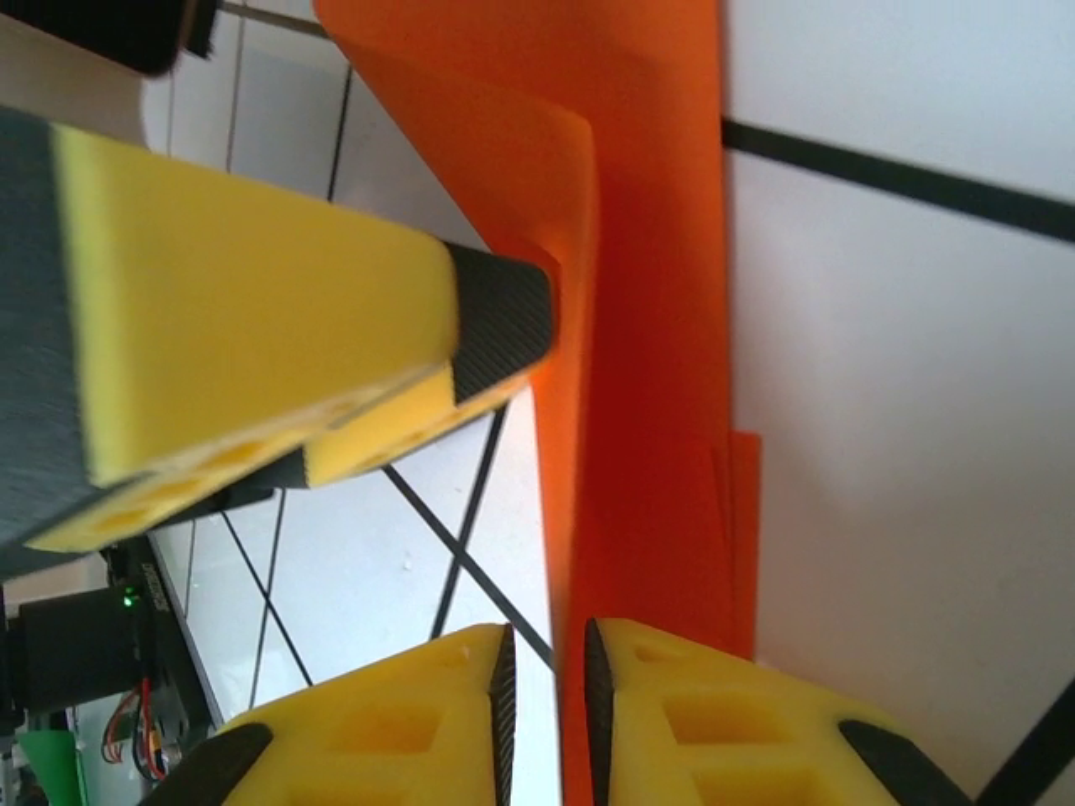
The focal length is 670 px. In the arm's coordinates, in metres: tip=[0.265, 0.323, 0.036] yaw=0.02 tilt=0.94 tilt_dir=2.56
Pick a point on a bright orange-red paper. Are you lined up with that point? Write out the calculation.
Bright orange-red paper: at (561, 116)
Where the gripper would land if lowered straight down: (652, 621)
Offset right in the image ≈ -0.011 m
Offset up in the image ≈ 0.084 m
Image right, in the arm's axes = (cos(yaw), sin(yaw)) = (cos(0.02), sin(0.02)) = (1.000, 0.020)
Image up, in the arm's axes = (-sin(yaw), cos(yaw)) = (-0.020, 1.000)
Move = offset right · image right + offset up · image up = -0.011 · (1.000, 0.020) + 0.084 · (-0.020, 1.000) = (-0.013, 0.084) m
New position = tip + move = (0.265, 0.323) + (-0.013, 0.084) = (0.252, 0.407) m
Distance to move = √((-0.013)² + 0.084²) = 0.085 m
Lined up (within 0.02 m)? 0.085 ≥ 0.02, so no
